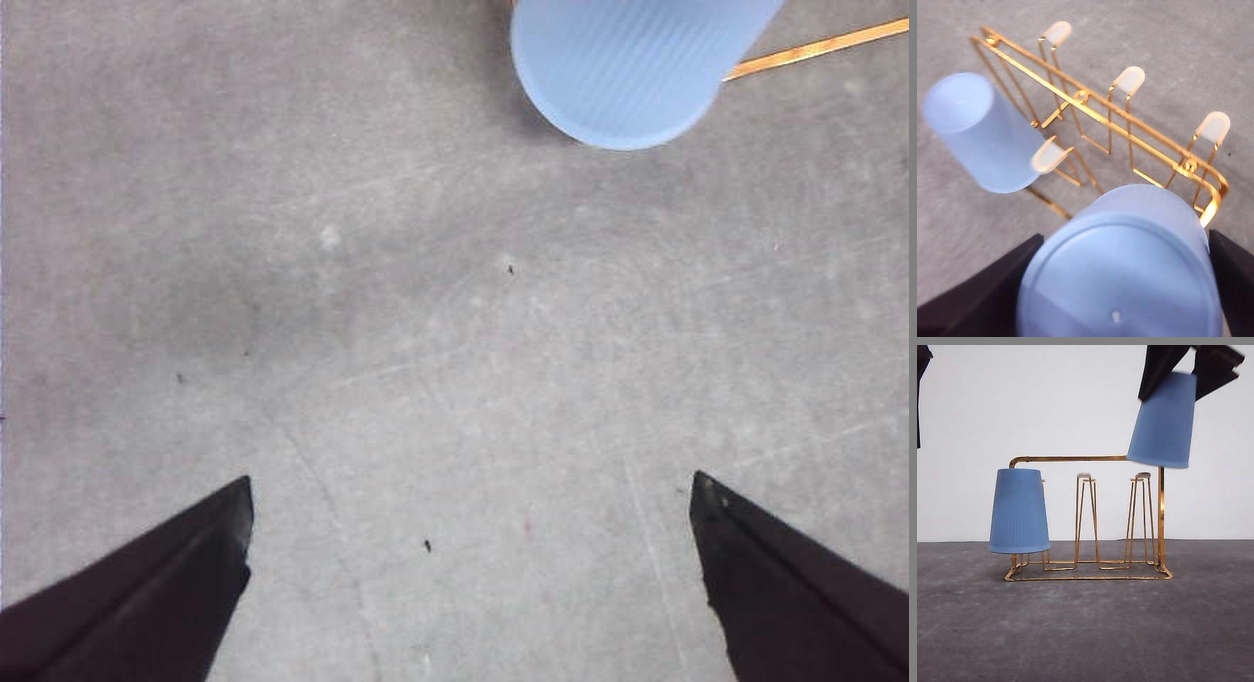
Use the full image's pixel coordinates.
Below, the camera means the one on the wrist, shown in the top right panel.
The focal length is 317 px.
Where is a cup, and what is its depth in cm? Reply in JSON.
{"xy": [982, 134], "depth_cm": 25.4}
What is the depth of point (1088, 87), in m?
0.433
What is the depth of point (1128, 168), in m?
0.383
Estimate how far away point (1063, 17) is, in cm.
48.7
